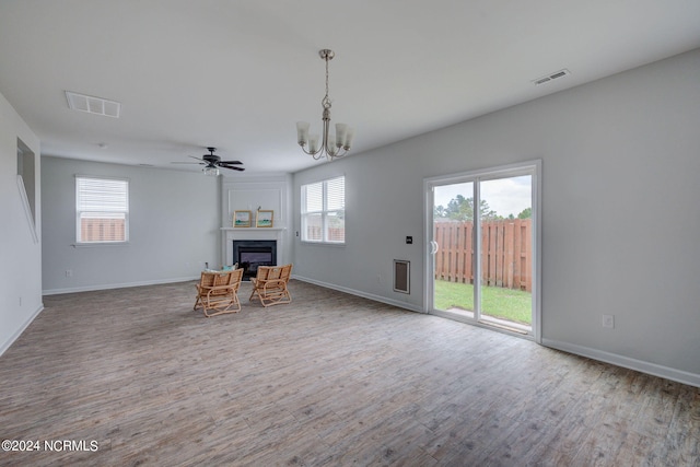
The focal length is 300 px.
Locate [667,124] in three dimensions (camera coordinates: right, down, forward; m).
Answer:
(2.74, -0.94, 2.61)

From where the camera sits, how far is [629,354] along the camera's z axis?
282 cm

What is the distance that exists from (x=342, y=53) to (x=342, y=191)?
3.94 meters

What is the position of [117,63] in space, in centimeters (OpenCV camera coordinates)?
(-204, -149, 266)

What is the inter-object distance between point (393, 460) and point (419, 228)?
11.3 feet

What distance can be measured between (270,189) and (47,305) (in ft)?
15.6

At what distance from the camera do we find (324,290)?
642cm

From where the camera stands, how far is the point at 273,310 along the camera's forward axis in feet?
16.0

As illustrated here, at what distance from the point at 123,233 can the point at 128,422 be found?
613cm

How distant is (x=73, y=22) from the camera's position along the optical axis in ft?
6.99

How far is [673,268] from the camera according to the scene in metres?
2.59

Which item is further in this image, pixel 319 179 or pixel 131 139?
pixel 319 179

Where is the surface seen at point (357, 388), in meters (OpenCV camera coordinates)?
(0.06, 1.28, 2.48)

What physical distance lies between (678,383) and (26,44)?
234 inches

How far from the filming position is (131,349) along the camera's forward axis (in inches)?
130

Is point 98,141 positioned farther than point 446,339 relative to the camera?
Yes

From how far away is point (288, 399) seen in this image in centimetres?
232

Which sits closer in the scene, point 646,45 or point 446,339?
point 646,45

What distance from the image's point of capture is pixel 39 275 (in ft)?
15.8

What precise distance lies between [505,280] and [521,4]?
114 inches

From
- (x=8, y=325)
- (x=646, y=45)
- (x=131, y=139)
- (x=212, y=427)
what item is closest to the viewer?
(x=212, y=427)

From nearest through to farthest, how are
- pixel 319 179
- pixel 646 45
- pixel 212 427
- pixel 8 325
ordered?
pixel 212 427, pixel 646 45, pixel 8 325, pixel 319 179

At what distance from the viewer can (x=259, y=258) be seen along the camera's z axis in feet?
26.0
